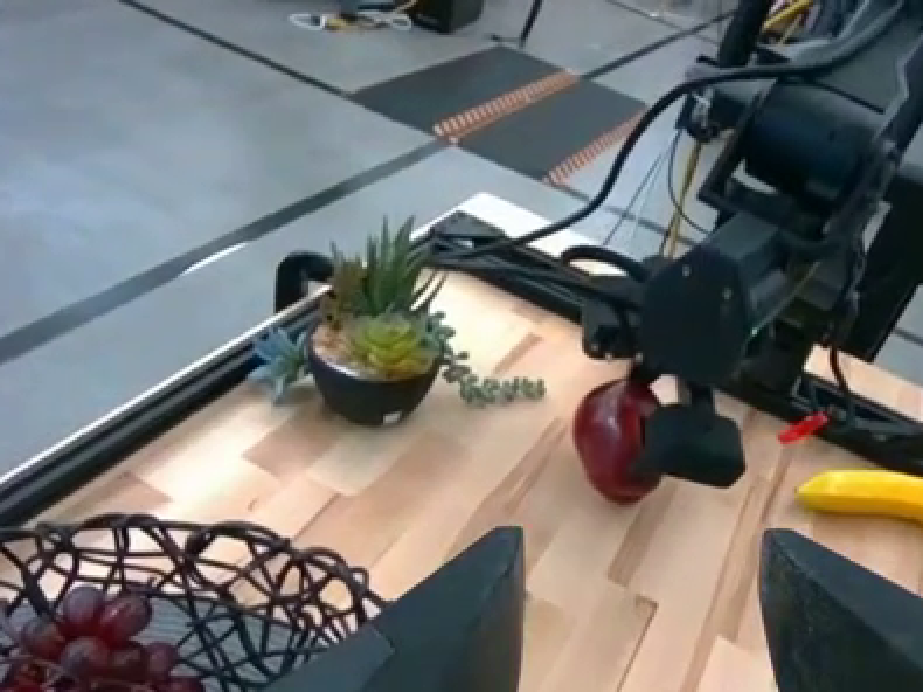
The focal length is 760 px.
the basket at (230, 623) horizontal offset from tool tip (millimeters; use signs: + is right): -192
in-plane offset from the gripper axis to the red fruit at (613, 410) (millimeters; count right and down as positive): [15, 119]
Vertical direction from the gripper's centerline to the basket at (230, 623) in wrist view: down
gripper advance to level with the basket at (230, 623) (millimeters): 238
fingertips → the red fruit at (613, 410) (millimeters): 438
